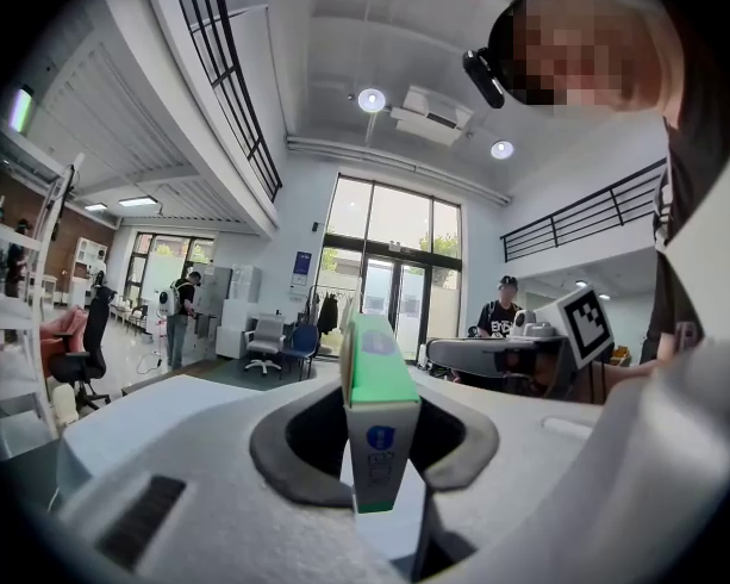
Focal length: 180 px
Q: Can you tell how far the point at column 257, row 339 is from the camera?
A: 268.7 cm
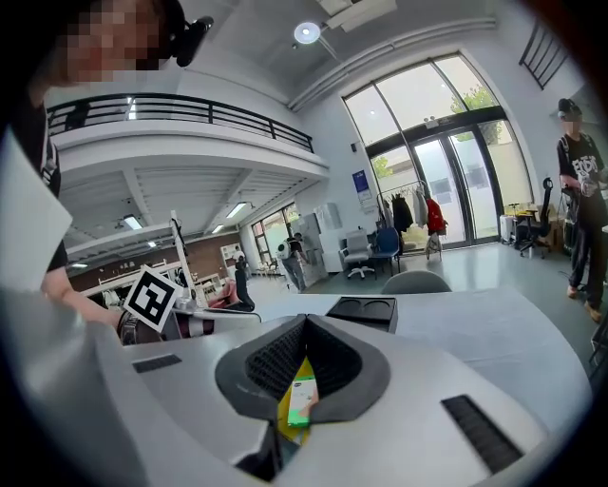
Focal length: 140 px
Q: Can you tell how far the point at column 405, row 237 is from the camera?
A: 293.8 cm
